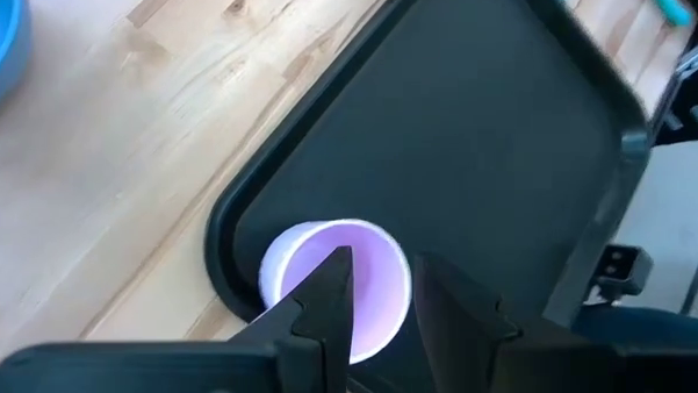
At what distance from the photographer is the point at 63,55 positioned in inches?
10.58

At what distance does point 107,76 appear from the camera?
0.914 feet

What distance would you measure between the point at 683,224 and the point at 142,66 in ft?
6.685

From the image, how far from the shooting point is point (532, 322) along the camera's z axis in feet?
0.210

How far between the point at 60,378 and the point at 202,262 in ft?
0.903

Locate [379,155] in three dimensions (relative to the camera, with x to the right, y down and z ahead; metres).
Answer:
(0.028, -0.039, 0.354)

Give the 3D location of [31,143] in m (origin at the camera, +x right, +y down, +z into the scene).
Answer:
(-0.220, -0.037, 0.259)

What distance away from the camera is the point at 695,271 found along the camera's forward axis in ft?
5.140

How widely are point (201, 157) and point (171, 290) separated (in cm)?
10.5

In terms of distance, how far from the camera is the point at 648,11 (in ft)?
1.682

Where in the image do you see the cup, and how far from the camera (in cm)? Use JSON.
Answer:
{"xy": [379, 290], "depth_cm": 26.1}

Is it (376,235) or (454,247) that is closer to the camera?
(376,235)

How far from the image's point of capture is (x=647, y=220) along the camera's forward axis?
148.6 centimetres

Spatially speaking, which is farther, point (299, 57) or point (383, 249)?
point (299, 57)

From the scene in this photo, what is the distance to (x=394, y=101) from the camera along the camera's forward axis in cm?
36.3

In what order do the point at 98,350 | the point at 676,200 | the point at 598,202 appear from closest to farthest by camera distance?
1. the point at 98,350
2. the point at 598,202
3. the point at 676,200

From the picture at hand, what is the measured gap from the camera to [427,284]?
0.091m

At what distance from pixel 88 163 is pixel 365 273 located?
215 mm
